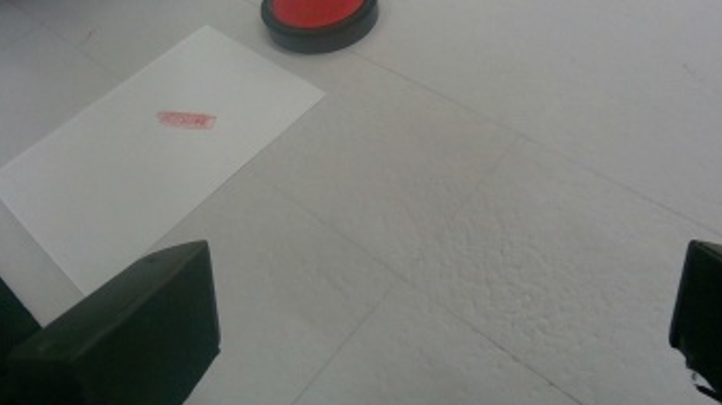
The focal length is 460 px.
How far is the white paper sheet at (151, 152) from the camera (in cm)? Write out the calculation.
Real size ≈ 14.5 cm
Edge pixels: (36, 237), (272, 64)
Size in pixels = √((272 - 36)² + (237 - 64)²) = 293 px
Distance from the camera = focal length × real size / size in pixels = 460 × 14.5 / 293 = 22.8 cm
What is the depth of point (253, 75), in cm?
25.7
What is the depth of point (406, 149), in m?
0.22
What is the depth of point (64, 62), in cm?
27.7
